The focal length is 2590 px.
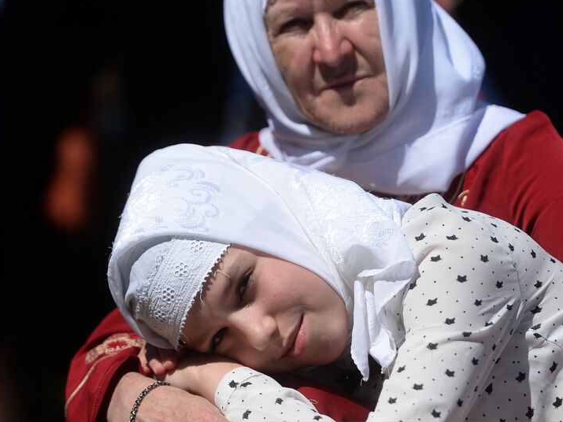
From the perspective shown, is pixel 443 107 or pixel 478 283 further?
pixel 443 107

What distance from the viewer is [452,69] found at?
622 centimetres

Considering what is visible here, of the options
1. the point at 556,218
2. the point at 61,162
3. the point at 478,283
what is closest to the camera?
the point at 478,283

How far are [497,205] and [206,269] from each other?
48.4 inches

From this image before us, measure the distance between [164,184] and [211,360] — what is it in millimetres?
375

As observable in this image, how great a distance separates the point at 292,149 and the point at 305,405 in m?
1.81

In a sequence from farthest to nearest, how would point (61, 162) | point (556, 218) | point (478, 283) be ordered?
point (61, 162)
point (556, 218)
point (478, 283)

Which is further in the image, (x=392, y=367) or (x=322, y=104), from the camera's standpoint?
(x=322, y=104)

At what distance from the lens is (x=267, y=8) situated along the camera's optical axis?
6.50 metres

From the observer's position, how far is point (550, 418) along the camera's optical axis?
16.4ft

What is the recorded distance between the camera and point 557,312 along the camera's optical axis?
16.4 ft

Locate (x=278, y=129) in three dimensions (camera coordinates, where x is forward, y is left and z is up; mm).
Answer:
(6627, 8, 209)

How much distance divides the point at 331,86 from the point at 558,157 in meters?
0.62

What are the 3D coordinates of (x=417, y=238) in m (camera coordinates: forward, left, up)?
(4.94, -0.26, -0.05)

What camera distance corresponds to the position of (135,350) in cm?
588

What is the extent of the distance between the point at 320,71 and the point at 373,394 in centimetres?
124

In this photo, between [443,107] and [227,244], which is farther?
[443,107]

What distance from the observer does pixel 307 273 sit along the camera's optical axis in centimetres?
502

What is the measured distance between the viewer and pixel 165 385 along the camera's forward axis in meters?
5.45

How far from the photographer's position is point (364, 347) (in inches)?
193

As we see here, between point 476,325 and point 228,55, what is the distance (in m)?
8.36

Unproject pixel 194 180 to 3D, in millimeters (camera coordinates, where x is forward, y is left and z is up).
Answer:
(5207, 176, 61)

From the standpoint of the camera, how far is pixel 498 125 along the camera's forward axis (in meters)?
6.24
